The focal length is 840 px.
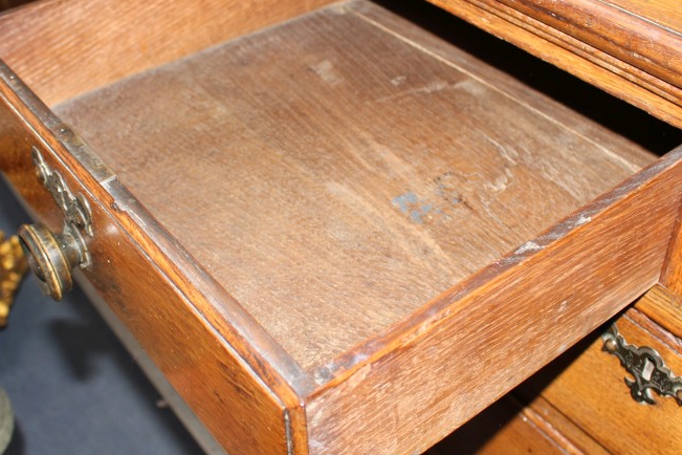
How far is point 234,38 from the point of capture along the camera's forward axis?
33.7 inches

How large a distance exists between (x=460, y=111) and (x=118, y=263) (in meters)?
0.37

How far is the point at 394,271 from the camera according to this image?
0.61m

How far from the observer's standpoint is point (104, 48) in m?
0.76

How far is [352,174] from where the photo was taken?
699 mm

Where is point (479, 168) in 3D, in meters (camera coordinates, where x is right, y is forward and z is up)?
(0.11, 0.70, 0.05)

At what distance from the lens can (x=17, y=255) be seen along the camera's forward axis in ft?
4.85

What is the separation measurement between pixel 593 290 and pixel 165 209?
0.33 meters

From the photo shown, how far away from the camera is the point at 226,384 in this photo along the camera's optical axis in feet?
1.48

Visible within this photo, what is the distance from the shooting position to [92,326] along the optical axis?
4.74 feet

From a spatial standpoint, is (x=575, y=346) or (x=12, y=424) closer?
(x=575, y=346)

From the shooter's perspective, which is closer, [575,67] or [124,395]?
[575,67]

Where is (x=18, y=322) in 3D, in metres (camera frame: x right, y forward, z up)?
(-0.56, 1.46, -0.16)

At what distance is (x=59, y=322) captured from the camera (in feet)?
4.78

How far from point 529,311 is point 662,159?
0.13 m

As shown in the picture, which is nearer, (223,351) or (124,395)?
(223,351)

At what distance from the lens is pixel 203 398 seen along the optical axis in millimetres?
496

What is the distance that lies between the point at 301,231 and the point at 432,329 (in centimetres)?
23

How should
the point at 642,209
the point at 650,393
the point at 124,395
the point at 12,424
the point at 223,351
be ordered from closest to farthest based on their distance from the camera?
the point at 223,351
the point at 642,209
the point at 650,393
the point at 12,424
the point at 124,395

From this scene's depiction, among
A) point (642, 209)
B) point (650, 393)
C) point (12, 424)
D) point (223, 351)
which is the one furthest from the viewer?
point (12, 424)

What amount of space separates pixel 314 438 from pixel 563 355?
14.0 inches

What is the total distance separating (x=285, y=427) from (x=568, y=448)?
1.39 feet

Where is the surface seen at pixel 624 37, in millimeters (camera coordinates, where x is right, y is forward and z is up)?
(173, 507, 116)
